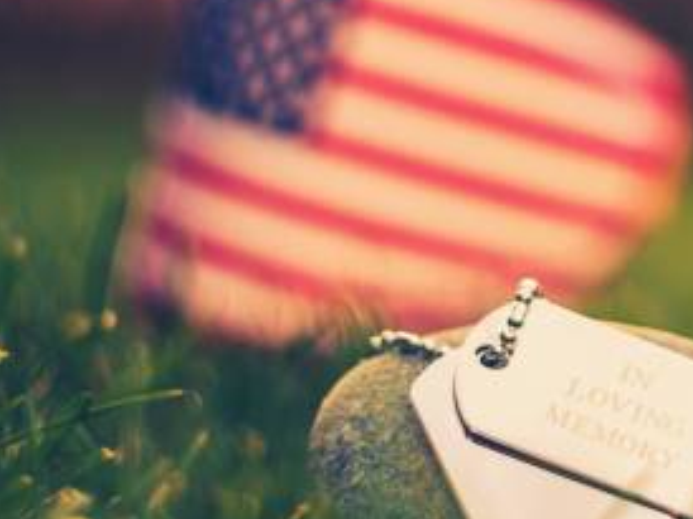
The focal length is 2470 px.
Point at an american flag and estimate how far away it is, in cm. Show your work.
Pixel: (390, 130)
Edges: (153, 140), (689, 120)
Apparent size = √((689 − 153)² + (140 − 120)²) = 536 px
Actual size ≈ 10.6 cm
Distance from the camera = focal length × actual size / apparent size = 2470 × 10.6 / 536 = 48.8 cm
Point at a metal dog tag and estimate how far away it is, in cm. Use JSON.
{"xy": [625, 413], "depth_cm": 36.7}
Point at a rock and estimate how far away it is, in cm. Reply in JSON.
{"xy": [428, 510], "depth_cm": 36.3}
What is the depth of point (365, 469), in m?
0.367
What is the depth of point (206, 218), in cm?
48.1
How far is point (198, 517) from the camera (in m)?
0.392
